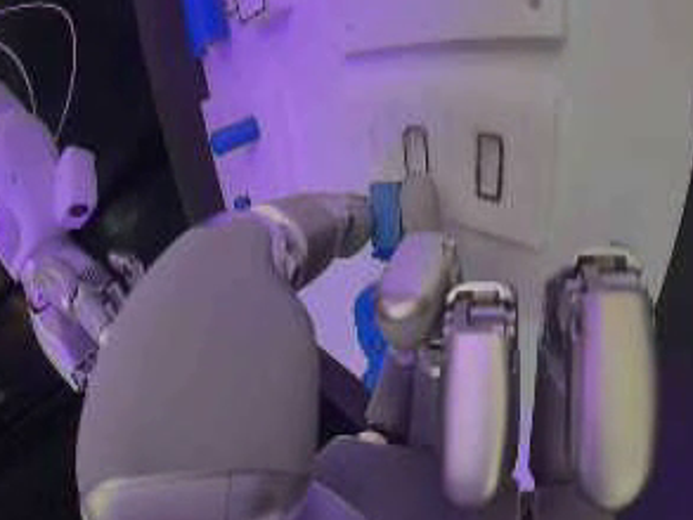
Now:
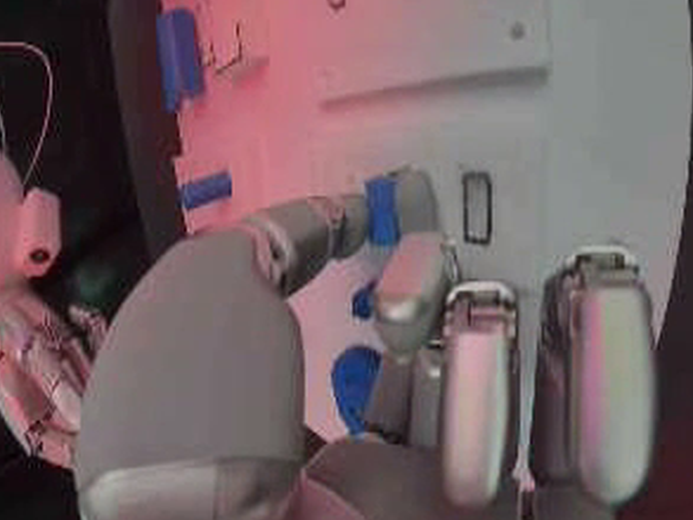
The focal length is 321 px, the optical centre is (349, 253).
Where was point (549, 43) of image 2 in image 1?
[566, 15]
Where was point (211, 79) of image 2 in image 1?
[235, 27]
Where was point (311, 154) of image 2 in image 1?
[335, 104]
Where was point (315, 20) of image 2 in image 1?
out of view
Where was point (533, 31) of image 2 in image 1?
[550, 2]
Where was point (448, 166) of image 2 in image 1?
[464, 125]
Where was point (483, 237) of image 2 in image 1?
[494, 194]
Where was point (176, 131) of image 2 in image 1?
[202, 76]
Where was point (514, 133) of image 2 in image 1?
[529, 99]
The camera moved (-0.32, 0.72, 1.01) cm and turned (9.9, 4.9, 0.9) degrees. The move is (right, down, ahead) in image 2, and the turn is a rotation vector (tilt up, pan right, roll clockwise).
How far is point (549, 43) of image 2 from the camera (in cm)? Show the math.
Same point in image 1: (566, 15)
Lens distortion: too large to triangulate
Estimated depth ≈ 8.9 cm
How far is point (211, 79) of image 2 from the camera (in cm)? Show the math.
Same point in image 1: (235, 27)
Lens distortion: too large to triangulate
Estimated depth ≈ 23.6 cm
